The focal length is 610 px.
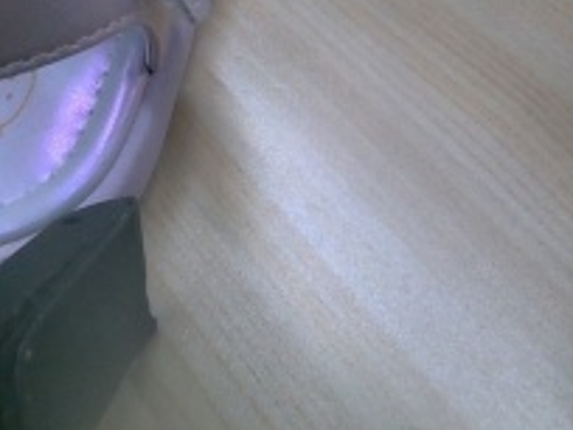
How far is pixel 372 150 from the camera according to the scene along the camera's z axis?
113 millimetres

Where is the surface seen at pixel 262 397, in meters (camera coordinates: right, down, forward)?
(-0.003, 0.028, 0.094)

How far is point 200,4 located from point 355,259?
1.88 inches

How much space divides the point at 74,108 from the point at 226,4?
1.80 inches

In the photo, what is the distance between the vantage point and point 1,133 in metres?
0.106

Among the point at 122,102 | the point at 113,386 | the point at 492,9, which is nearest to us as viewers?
the point at 113,386

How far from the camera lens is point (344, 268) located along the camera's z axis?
4.07 inches

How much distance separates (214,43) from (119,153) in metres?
0.037

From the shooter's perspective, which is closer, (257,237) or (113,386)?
(113,386)

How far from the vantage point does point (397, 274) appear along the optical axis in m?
0.102

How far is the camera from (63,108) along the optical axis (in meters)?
0.107

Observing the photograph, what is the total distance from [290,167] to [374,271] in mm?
25

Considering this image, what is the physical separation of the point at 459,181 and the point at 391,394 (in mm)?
40

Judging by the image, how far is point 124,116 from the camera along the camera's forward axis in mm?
106

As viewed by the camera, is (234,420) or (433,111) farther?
(433,111)

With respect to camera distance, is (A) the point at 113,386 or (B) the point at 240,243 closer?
(A) the point at 113,386

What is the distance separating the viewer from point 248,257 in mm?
105

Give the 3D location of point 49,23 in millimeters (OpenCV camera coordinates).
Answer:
(-29, -23, 76)

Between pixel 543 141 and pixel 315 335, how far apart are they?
56 millimetres

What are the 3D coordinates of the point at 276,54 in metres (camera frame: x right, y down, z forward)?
(-0.002, -0.033, 0.126)

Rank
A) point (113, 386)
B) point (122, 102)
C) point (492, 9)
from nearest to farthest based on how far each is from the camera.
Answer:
point (113, 386) → point (122, 102) → point (492, 9)

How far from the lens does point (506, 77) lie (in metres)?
0.118

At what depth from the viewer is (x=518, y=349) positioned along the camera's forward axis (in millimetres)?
94
